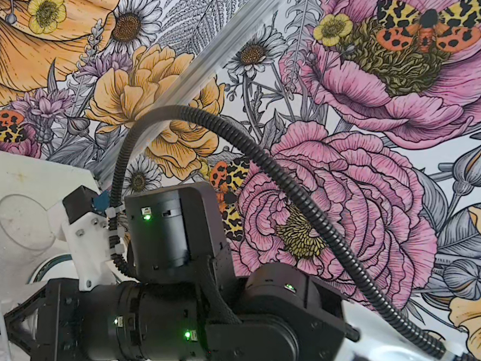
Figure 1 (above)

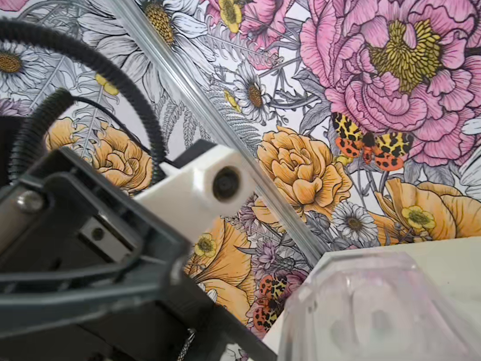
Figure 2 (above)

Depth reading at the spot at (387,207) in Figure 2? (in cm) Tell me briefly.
Looks like 59.2 cm.
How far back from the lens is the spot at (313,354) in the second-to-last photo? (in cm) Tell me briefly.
About 23.9 cm from the camera.
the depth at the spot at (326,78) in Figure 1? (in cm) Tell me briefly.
Roughly 70.6 cm from the viewpoint.
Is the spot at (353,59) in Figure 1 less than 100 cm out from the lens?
Yes
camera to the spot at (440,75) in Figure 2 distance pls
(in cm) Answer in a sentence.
The spot at (440,75) in Figure 2 sits about 40.0 cm away.
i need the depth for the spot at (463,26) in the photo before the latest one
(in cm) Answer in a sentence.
It's 64.1 cm away.
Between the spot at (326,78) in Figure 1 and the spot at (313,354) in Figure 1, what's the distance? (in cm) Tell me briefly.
~55.2 cm
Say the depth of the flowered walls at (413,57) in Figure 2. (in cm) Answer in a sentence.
Its depth is about 41.8 cm.
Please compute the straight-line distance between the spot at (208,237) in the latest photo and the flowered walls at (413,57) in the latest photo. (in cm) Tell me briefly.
Best guess: 56.3 cm.
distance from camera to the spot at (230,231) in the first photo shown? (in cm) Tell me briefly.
74.0 cm or so.
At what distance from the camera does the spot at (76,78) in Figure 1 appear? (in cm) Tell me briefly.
Approximately 60.7 cm.
